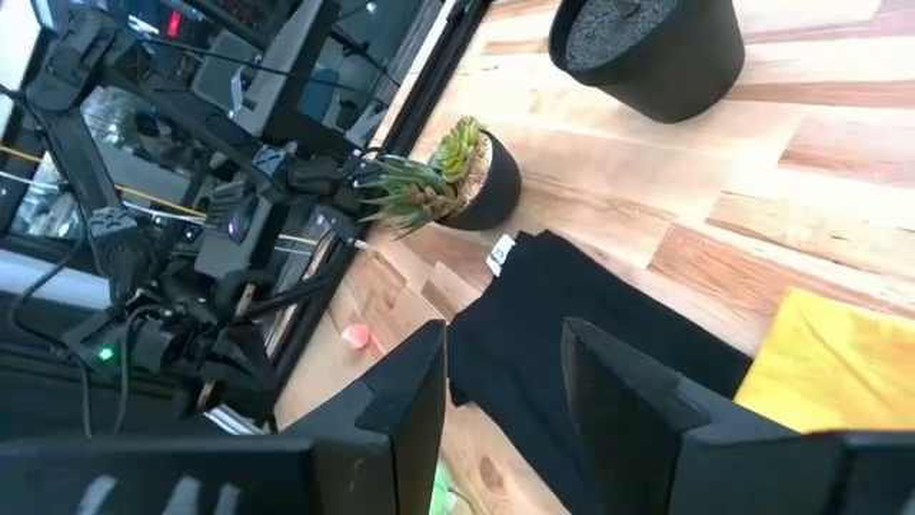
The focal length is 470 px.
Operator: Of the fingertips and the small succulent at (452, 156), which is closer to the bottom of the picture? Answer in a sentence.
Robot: The fingertips are closer to the bottom edge than the small succulent at (452, 156).
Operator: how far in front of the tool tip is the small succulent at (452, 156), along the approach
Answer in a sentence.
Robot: Counting only the direction the gripper points, the small succulent at (452, 156) is ahead of the jaw tips by 0.355 meters.
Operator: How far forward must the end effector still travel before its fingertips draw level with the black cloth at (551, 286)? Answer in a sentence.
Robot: Only counting the approach direction, the black cloth at (551, 286) is forward of the fingertip plane by 0.251 meters.
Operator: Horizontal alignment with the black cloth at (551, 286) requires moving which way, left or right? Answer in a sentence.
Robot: The lateral correction needed for the black cloth at (551, 286) is to the right.
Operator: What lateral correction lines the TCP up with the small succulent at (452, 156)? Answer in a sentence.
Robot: The horizontal offset in the image from the tool tip to the small succulent at (452, 156) is 0.025 meters left.
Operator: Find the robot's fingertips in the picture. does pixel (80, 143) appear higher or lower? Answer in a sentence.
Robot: In the picture, pixel (80, 143) appears higher than the robot's fingertips.
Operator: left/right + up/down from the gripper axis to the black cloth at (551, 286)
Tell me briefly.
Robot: Move 0.058 meters right and 0.099 meters down.
